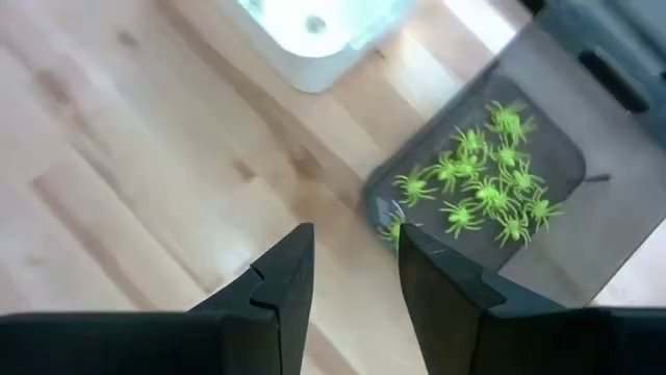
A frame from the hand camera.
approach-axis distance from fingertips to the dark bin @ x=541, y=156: 17.3 cm
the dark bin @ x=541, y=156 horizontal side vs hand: right
